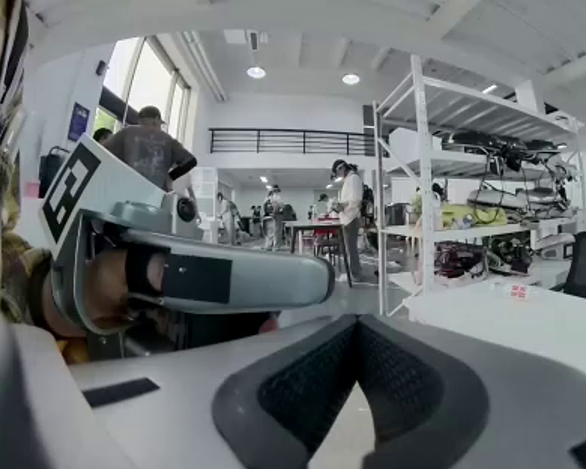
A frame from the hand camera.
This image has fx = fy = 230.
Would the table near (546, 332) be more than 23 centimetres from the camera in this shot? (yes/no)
yes
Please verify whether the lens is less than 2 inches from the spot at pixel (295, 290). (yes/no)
no
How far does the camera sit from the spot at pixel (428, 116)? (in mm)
approx. 1348 millimetres
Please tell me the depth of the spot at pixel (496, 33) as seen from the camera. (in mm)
approx. 1098 millimetres
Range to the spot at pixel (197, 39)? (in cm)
approx. 416.3 centimetres
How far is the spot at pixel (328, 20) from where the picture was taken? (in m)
approx. 1.365 metres
